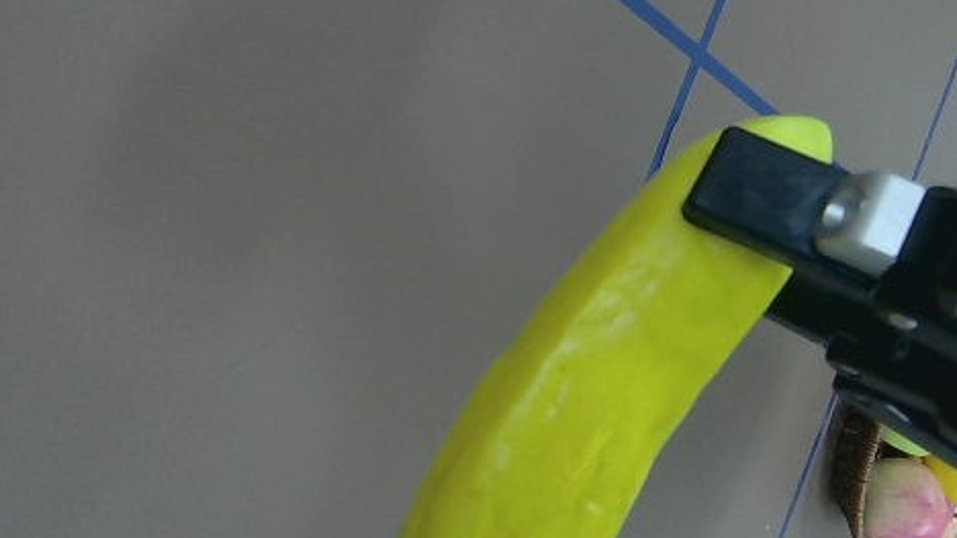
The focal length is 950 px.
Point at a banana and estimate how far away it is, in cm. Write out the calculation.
Position in the image: (536, 477)
Edge pixels: (502, 358), (658, 452)
Span in the image = sqrt((658 - 502)^2 + (452 - 358)^2) = 182 px
Physical span: about 3.7 cm
Distance from the camera = focal length * physical span / span in the image = 950 * 3.7 / 182 = 19.3 cm
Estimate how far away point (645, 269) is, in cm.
19.4
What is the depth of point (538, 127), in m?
0.486
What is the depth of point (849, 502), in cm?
85.5
